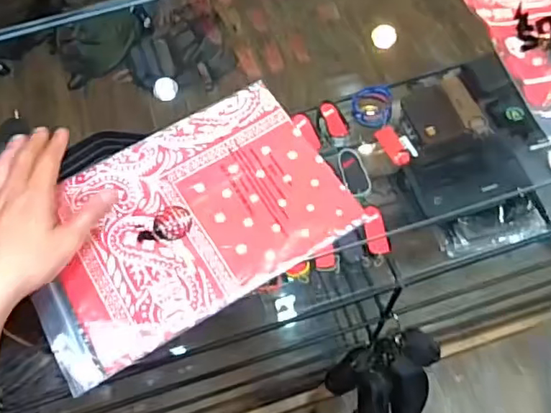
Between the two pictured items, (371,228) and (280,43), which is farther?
(280,43)

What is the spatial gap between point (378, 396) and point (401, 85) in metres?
0.571

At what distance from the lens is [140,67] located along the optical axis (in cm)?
203.1

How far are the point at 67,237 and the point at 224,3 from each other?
1.816 meters

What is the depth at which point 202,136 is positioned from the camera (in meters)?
0.557

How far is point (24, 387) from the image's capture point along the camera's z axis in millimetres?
837

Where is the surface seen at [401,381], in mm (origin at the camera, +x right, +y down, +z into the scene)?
(232, 325, 1030)

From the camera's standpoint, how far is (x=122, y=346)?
18.41 inches

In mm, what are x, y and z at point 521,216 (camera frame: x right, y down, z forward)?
(420, 16, 944)

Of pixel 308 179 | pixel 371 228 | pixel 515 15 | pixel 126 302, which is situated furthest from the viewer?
pixel 371 228

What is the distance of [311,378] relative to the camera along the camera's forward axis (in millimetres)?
1458

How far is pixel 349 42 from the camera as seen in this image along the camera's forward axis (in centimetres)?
210.4

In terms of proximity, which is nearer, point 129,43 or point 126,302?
point 126,302

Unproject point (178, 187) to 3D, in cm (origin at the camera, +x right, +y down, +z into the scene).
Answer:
(-9.7, -1.9, 53.1)

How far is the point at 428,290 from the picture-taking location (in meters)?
1.107

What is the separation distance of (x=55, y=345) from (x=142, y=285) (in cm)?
8.8

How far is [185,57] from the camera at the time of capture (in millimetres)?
2014

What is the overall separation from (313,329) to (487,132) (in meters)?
0.609

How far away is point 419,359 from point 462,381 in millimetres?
571

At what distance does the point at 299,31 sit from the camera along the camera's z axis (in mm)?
2147

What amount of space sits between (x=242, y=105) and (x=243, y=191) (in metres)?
0.104

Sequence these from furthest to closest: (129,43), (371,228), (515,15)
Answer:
(129,43), (371,228), (515,15)
